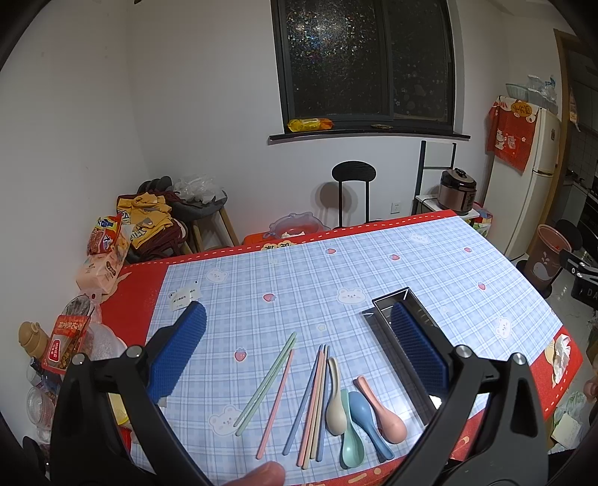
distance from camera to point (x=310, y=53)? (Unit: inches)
Looks like 40.6 inches.
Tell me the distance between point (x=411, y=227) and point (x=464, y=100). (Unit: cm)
It's about 146.8 centimetres.
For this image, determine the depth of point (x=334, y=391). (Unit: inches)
Around 12.7 inches.
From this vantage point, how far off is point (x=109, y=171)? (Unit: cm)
Somewhere near 72.6 centimetres.
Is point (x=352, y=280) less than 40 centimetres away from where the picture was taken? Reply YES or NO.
NO
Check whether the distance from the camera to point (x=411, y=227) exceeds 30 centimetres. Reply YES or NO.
YES
